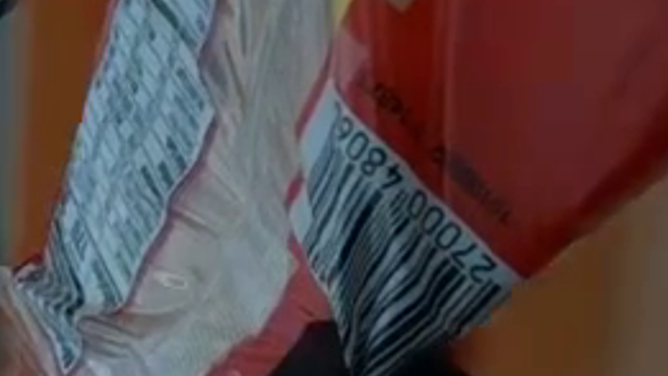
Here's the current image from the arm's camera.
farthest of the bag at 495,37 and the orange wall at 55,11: The orange wall
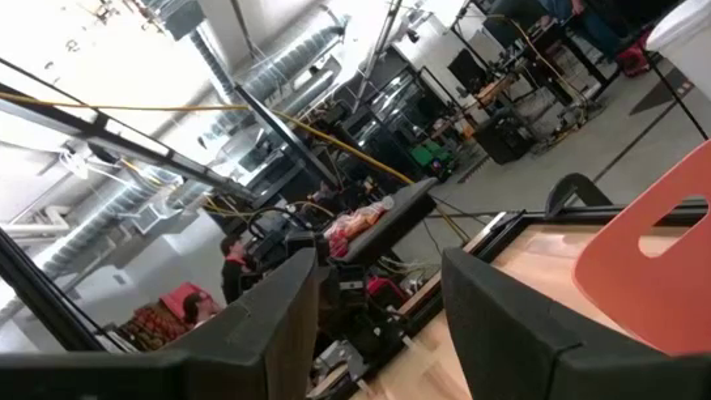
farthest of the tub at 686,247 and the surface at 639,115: The surface at 639,115
